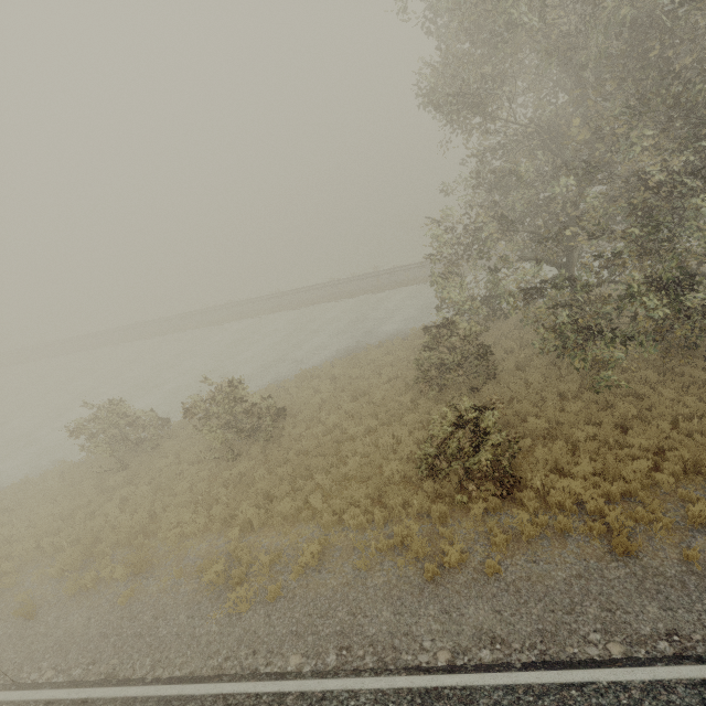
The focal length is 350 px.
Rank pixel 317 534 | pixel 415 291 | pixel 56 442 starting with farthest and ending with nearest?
pixel 415 291
pixel 56 442
pixel 317 534

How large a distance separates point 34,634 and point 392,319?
21.3 metres

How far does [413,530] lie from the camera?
9.20 metres

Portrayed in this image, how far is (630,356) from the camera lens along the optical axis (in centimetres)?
1351

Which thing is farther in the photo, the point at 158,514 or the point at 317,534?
the point at 158,514

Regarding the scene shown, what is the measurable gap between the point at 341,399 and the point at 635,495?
34.4ft

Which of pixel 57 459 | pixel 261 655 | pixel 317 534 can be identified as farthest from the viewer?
pixel 57 459

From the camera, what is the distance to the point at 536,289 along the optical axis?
10.8 meters

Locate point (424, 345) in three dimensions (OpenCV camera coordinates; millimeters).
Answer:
(2973, -300, 14750)

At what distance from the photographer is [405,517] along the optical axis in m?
9.52

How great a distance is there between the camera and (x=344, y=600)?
26.2 feet

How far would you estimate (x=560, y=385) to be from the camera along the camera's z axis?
1283cm

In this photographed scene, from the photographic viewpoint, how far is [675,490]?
28.0 ft

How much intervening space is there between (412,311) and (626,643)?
20.7 meters

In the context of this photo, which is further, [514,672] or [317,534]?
[317,534]

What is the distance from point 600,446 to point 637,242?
18.5 feet

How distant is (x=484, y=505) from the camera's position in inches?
349

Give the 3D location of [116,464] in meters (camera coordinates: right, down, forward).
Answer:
(-10.31, 4.88, 15.38)

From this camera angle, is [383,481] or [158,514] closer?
[383,481]

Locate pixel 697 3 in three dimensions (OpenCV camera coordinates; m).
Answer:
(6.59, -6.67, 6.75)
